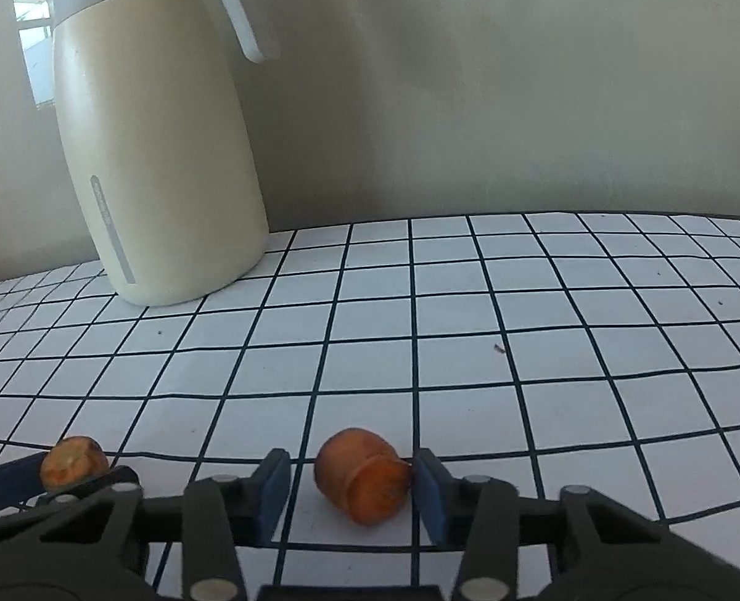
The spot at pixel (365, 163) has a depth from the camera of 37.9 centimetres.
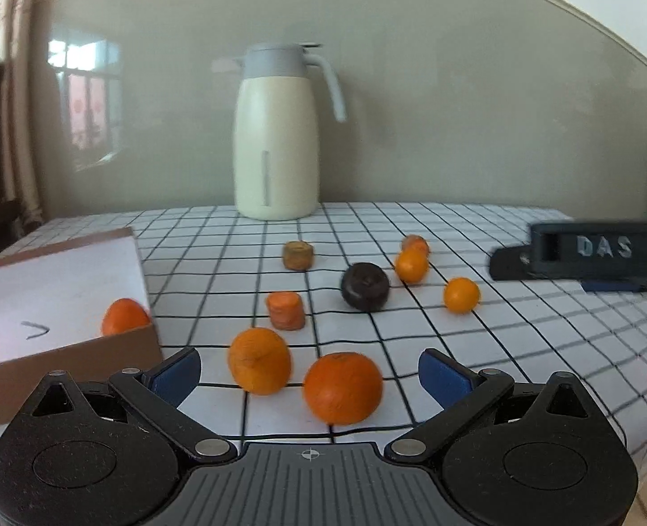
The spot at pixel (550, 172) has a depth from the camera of 65.1 centimetres.
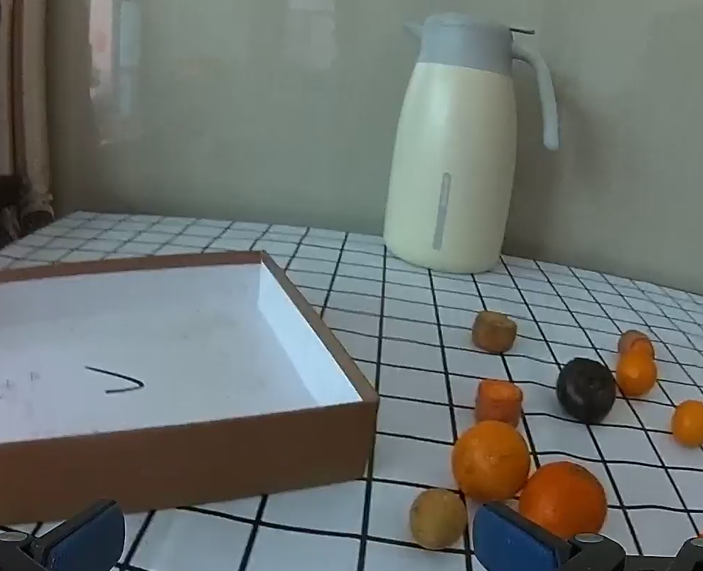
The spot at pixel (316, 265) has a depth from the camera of 52.9 centimetres.
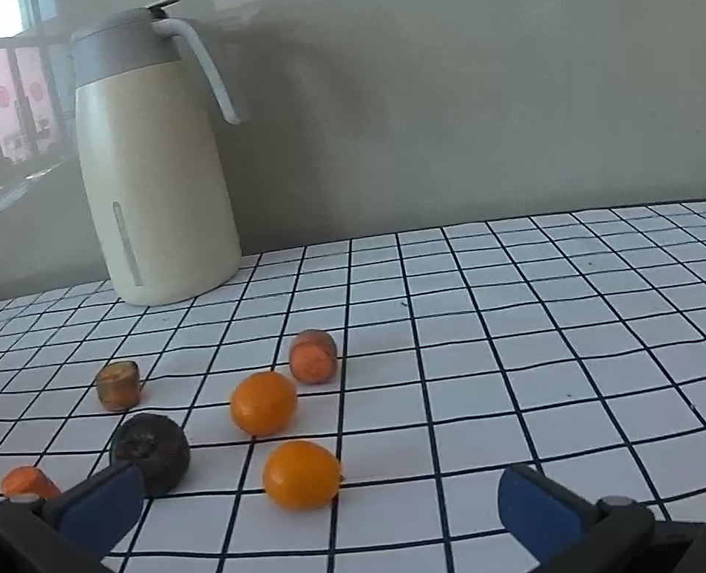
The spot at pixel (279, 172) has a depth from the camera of 57.6 centimetres.
